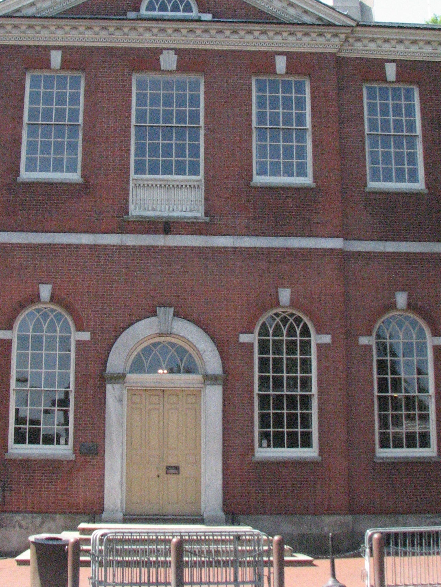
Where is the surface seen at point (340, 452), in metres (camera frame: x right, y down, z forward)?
(2.31, 3.06, 17.88)

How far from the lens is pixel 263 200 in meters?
18.5

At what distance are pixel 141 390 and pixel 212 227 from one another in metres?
3.55

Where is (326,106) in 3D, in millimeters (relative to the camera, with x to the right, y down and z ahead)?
(2238, -3939, 18936)

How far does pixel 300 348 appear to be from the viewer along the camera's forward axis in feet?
60.1

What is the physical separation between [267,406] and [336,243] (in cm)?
358

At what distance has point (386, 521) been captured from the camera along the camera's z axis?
18.0 m

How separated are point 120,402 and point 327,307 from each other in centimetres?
451

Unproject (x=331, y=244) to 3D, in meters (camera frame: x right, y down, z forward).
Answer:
(2.25, -1.01, 18.46)

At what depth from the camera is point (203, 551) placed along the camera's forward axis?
43.0ft

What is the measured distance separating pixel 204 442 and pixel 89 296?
363 centimetres

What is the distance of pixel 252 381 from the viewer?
59.1 feet

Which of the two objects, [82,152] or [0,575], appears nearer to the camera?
[0,575]

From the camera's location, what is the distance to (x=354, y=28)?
62.5 feet

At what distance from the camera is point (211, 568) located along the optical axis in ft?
41.8

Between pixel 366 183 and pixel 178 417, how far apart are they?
6309mm

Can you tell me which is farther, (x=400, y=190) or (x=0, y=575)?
(x=400, y=190)

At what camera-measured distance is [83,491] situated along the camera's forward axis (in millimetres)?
17385

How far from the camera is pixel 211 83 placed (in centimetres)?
1874

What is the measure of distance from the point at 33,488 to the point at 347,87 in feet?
34.5
